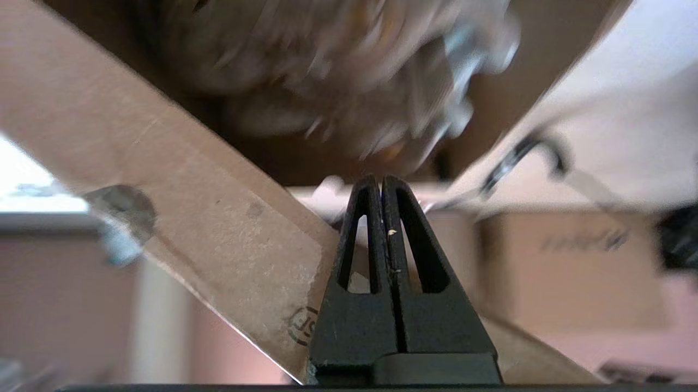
What's the range from the camera to the spot at <567, 337>? Roughly is fine.
Answer: 1049 mm
How far does the camera sit from the spot at <487, 297>? Roughly is fine.
Answer: 1174 mm
Tell me the distance from the viewpoint to the spot at <557, 335>. Roughly is fine.
Answer: 1046 mm
Checking: how far is the spot at <487, 297> from the spot at <557, 335>? Roughly is fine.
Answer: 223 mm
